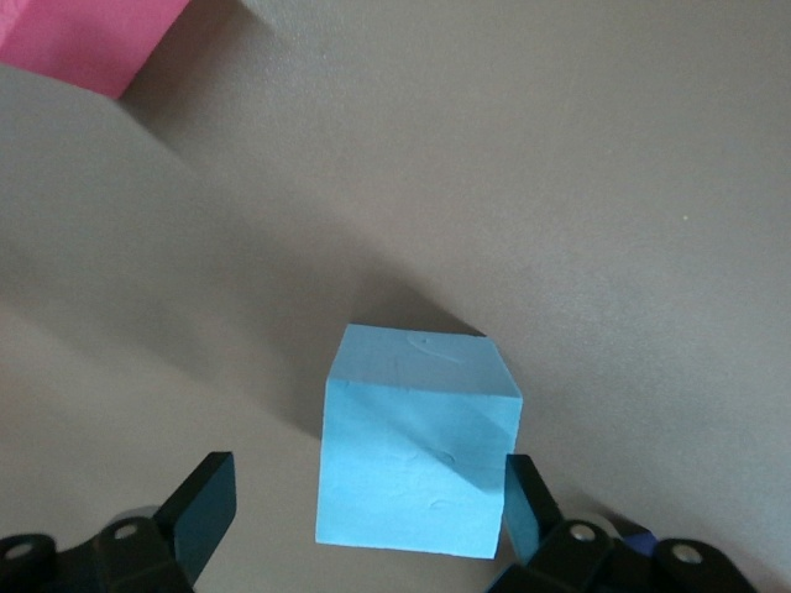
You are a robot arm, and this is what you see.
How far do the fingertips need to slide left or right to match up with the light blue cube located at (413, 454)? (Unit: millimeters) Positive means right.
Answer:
+15
